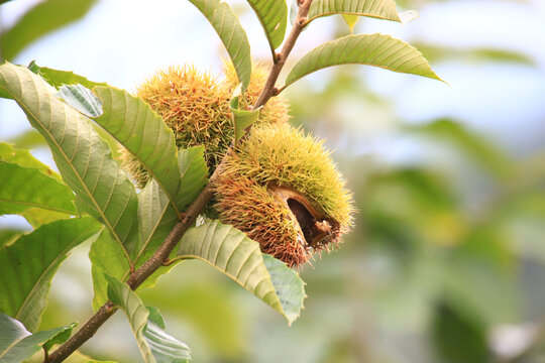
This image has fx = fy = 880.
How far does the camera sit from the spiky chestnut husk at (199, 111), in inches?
Around 17.2 inches

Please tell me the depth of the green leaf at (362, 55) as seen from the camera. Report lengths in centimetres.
Around 42.0 centimetres

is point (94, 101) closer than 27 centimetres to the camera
No

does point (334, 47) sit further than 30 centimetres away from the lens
Yes

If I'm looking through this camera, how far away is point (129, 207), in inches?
Around 16.4 inches

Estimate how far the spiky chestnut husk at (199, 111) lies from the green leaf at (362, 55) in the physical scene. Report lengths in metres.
Around 0.085 metres

